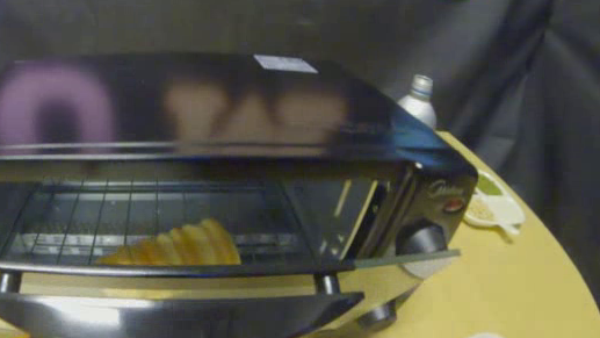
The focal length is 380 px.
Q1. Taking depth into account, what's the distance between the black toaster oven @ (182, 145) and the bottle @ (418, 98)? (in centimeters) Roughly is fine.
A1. Approximately 38 centimeters

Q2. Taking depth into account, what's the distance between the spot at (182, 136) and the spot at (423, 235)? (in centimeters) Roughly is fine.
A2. Approximately 16 centimeters

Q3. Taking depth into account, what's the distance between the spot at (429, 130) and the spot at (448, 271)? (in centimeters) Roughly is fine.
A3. Approximately 25 centimeters

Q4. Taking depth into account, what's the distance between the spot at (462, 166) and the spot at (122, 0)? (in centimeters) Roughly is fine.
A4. Approximately 57 centimeters

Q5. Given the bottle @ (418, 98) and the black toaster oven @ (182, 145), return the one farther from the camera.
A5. The bottle

